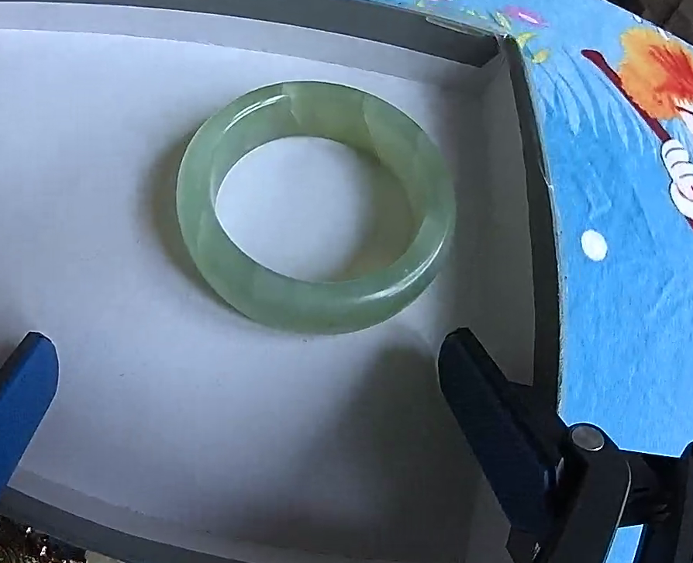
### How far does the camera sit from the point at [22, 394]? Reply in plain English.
Relative to the camera, the point at [22, 394] sits at a depth of 0.081 metres.

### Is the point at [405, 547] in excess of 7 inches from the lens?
No.

